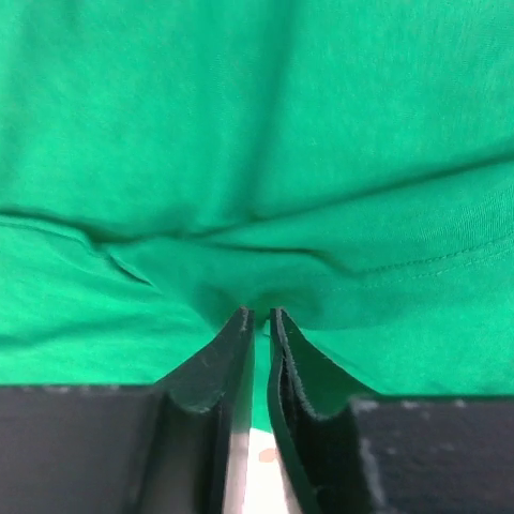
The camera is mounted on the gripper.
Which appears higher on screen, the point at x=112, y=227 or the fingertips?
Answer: The point at x=112, y=227.
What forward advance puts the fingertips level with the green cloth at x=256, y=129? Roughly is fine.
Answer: Approximately 48 mm.
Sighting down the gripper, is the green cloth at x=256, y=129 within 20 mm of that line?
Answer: nope
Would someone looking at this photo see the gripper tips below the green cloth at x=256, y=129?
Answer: Yep.
